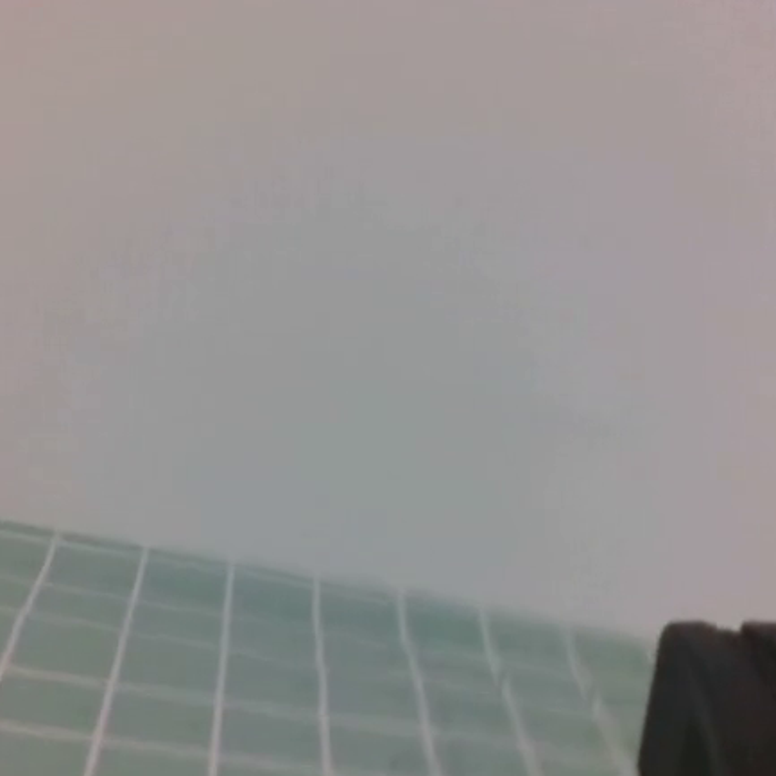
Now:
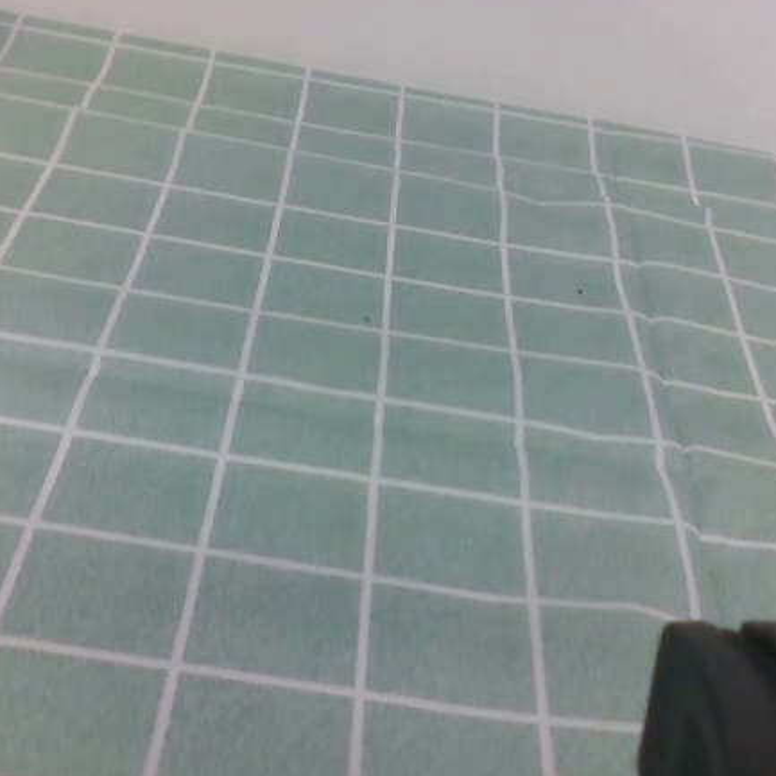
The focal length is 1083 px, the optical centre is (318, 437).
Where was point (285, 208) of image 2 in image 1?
[116, 688]
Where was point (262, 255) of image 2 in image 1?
[91, 738]
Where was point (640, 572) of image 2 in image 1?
out of view
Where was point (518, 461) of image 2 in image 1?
out of view
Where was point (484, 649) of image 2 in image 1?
out of view
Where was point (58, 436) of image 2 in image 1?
out of view
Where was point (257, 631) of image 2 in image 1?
out of view
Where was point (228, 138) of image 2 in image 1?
[65, 618]
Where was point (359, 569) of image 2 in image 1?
out of view
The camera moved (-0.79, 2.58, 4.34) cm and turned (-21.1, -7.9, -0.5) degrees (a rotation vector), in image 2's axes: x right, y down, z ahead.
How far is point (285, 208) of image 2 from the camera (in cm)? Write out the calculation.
Same point in image 1: (116, 688)
Lens distortion: small
Corrected for the turn = (116, 688) rotated by (21.1, 7.9, 0.5) degrees = (271, 281)
Parallax in y = 281 - 208 = 73 px
Pixels from centre = 281 - 437 = -156 px
Depth = (focal length · move down - pixels from centre · move ahead) / parallax = (1083 · 2.58 - (-156) · 4.34) / 73 = (2794.14 - (-677.04)) / 73 = 3471.18 / 73 = 47.6 cm
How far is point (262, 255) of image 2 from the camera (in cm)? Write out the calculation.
Same point in image 1: (91, 738)
Lens distortion: small
Corrected for the turn = (91, 738) rotated by (21.1, 7.9, 0.5) degrees = (249, 328)
Parallax in y = 328 - 255 = 73 px
Pixels from centre = 328 - 437 = -109 px
Depth = (focal length · move down - pixels from centre · move ahead) / parallax = (1083 · 2.58 - (-109) · 4.34) / 73 = (2794.14 - (-473.06)) / 73 = 3267.2 / 73 = 44.8 cm
